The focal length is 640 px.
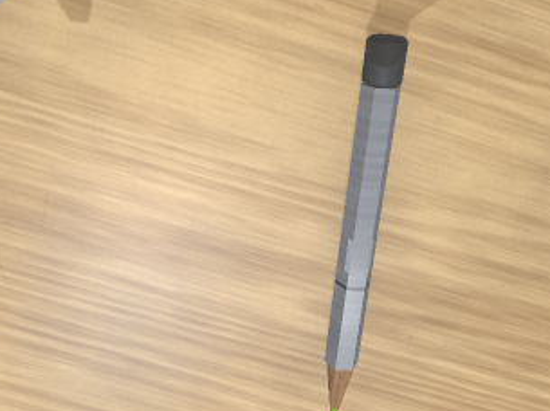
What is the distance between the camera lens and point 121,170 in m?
0.189

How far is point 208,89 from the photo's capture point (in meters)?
0.181

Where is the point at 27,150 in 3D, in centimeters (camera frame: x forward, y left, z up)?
(18.4, 7.3, 1.6)

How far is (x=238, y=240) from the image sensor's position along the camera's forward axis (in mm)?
201

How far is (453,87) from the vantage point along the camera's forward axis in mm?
187

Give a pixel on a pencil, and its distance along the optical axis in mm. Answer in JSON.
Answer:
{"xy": [363, 206], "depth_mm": 189}

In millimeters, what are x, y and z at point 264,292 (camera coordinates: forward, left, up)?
(210, 4, -28)

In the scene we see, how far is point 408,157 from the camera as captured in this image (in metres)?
0.195

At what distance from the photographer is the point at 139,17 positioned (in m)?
0.172

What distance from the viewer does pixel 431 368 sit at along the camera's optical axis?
0.227 metres

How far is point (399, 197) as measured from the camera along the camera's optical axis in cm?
20.0

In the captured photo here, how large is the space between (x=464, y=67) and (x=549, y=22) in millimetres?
24
